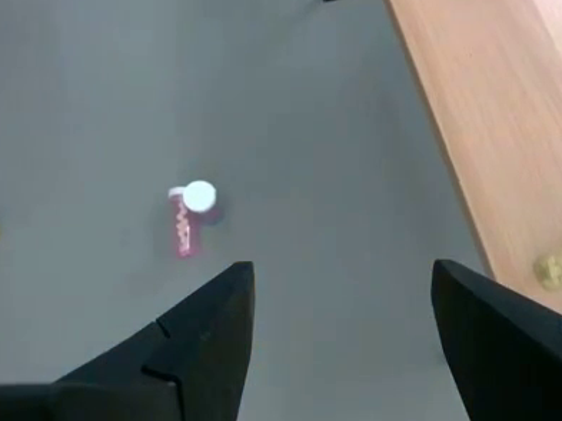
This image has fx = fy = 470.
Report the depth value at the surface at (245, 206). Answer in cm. Approx. 45 cm.
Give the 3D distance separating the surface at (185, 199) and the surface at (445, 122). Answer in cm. Approx. 21 cm.
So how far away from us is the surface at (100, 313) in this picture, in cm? Approx. 42 cm.
